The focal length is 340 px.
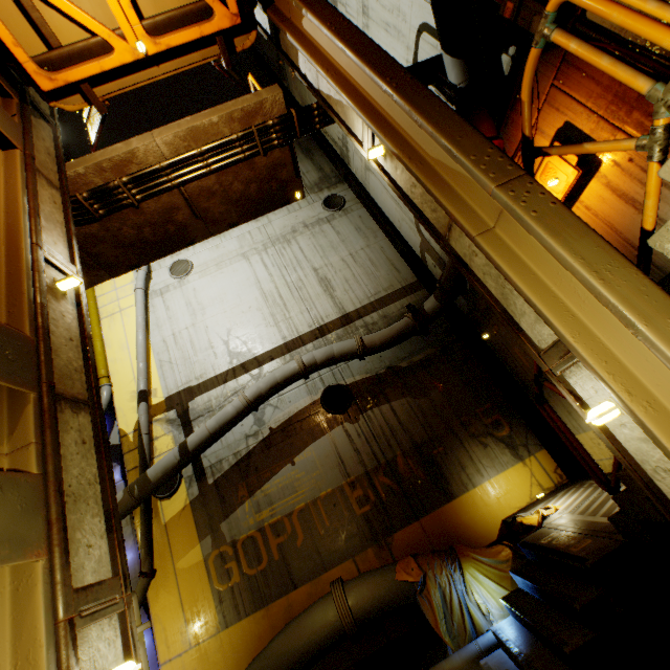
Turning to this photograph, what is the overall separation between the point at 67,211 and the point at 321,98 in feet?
11.5

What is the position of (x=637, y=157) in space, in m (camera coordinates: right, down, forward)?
(3.41, -2.00, 3.78)

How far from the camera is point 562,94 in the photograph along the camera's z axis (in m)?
4.21

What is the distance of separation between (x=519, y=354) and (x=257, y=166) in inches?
260

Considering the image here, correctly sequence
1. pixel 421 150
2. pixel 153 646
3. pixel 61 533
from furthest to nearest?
pixel 153 646 → pixel 421 150 → pixel 61 533

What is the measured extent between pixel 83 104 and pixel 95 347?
730 centimetres

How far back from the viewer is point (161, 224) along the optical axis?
586 cm

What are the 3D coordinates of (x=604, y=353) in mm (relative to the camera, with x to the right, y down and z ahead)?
(1608, 109, 1998)

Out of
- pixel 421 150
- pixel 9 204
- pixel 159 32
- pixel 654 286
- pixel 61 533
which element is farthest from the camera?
pixel 159 32

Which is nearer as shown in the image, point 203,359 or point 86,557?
point 86,557

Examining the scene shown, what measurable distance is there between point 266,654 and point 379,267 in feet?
30.6

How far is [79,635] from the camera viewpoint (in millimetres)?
1901

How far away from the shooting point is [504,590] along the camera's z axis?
569 cm

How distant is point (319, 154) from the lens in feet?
42.9

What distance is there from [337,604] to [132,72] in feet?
28.4

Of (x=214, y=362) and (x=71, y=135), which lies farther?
(x=71, y=135)

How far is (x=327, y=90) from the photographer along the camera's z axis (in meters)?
4.31

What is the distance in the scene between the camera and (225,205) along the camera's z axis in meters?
6.12

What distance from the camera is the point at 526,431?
26.2 feet

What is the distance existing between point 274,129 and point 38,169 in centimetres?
318

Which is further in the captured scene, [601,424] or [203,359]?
[203,359]

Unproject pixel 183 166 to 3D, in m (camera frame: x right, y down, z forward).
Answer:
(-2.34, -2.60, 5.18)

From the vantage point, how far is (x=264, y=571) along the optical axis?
728cm
